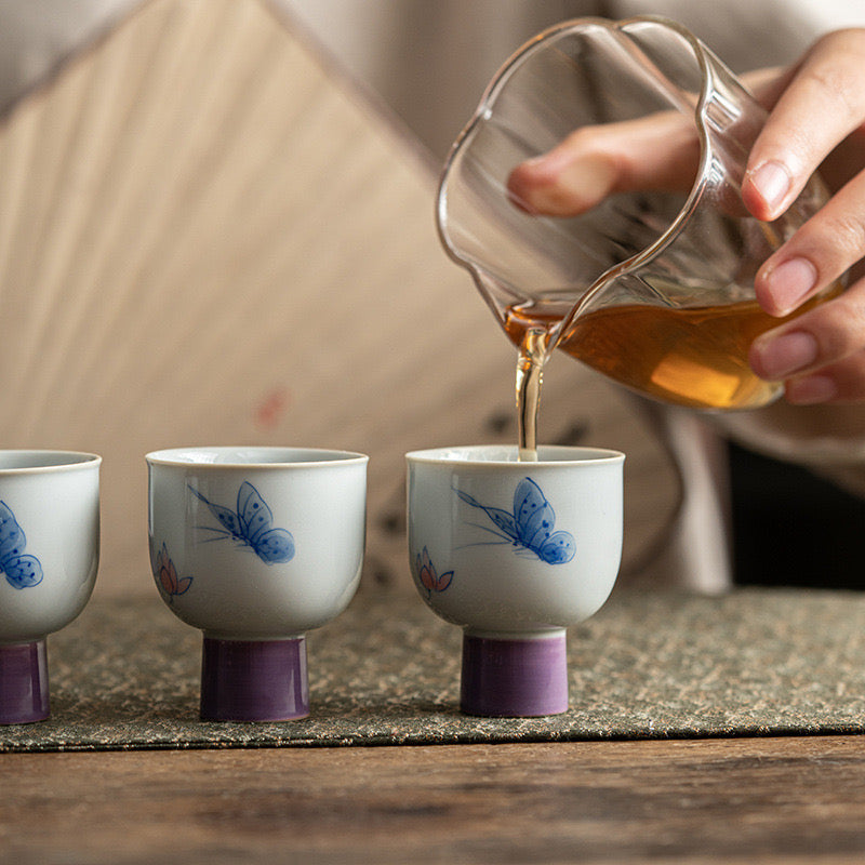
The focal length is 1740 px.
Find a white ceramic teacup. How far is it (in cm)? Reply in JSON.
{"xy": [256, 563], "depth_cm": 41.2}
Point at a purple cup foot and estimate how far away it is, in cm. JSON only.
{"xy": [514, 676], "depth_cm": 43.0}
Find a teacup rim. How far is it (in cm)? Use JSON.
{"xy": [254, 449], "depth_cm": 45.8}
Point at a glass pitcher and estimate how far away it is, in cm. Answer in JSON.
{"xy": [625, 243], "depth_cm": 50.8}
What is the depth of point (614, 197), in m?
0.514
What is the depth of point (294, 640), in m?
0.429
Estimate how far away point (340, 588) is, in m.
0.422
